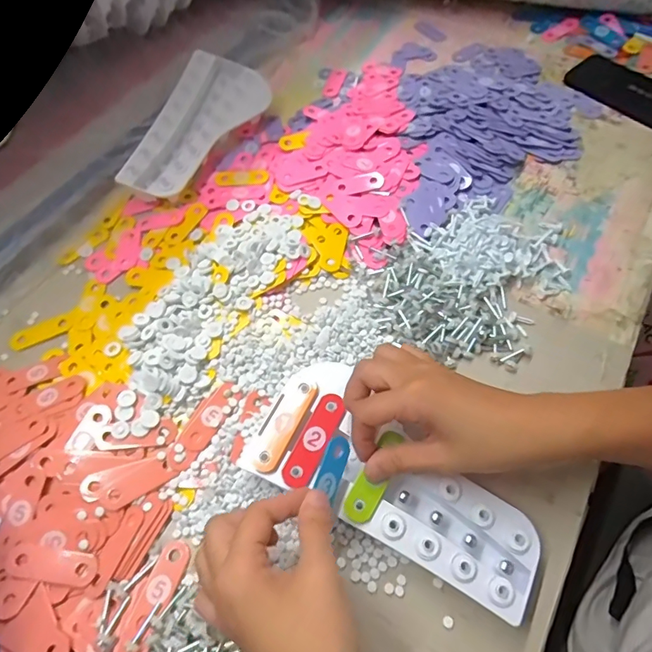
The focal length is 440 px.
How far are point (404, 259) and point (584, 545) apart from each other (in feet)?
1.33

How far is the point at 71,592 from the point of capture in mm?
342

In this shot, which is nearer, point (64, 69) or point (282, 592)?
point (282, 592)

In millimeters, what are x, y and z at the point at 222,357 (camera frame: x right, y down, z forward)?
(-101, 31, 428)

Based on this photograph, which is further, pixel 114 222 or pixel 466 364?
pixel 114 222

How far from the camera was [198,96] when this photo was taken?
0.57 meters

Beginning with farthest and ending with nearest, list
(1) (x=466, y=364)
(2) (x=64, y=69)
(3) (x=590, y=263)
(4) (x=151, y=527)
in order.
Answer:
(2) (x=64, y=69)
(3) (x=590, y=263)
(1) (x=466, y=364)
(4) (x=151, y=527)

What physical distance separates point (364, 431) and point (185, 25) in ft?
2.25

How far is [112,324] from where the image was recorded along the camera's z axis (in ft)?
1.48

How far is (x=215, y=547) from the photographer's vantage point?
28.3 centimetres

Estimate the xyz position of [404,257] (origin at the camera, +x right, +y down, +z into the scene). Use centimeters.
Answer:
(8.4, -7.3, 47.2)

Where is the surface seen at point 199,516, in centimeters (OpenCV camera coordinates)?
(-10.6, 15.9, 36.7)

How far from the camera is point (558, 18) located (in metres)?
0.73

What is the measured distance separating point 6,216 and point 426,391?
19.63 inches

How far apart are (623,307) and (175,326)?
0.45m

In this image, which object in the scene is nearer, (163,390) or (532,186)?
(163,390)

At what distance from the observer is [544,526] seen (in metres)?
0.35

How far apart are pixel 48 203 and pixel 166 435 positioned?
31.8 centimetres

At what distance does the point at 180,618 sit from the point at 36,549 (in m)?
0.13

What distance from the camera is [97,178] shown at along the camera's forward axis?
524 mm

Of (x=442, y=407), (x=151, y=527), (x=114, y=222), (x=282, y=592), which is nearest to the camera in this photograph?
(x=282, y=592)

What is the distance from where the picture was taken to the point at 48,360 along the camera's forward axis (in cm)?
43.7

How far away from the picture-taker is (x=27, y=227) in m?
0.49
